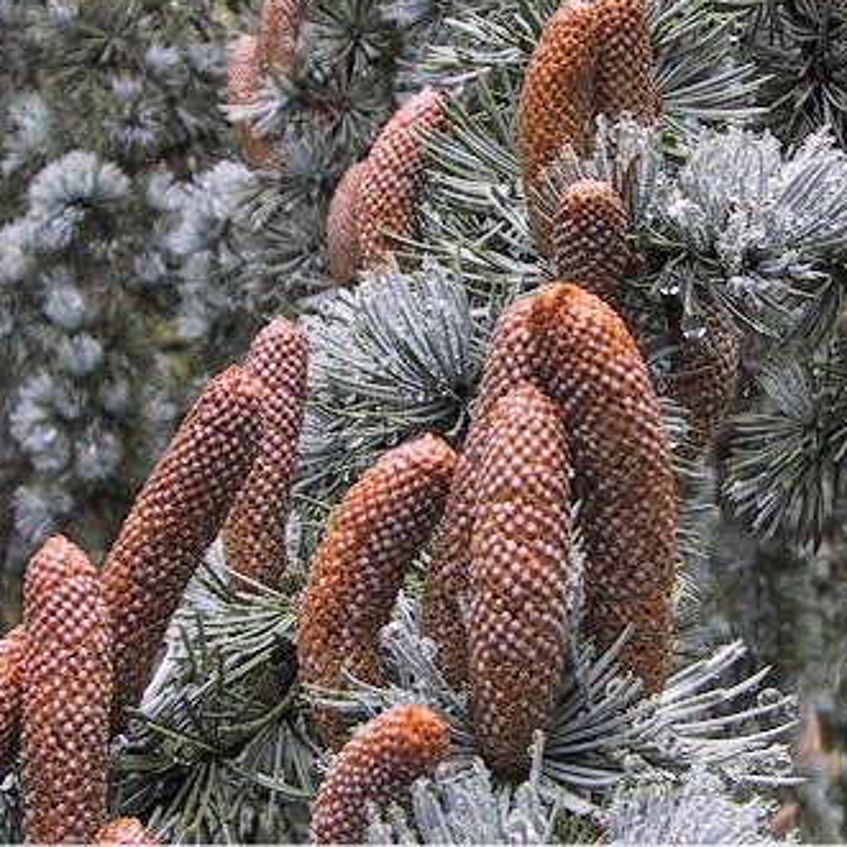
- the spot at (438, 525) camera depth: 42.4 centimeters
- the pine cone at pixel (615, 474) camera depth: 40.1 centimeters
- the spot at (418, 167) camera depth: 56.3 centimeters
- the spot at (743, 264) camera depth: 47.9 centimeters
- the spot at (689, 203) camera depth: 47.7 centimeters
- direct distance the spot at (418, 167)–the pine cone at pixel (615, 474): 17.6 centimeters
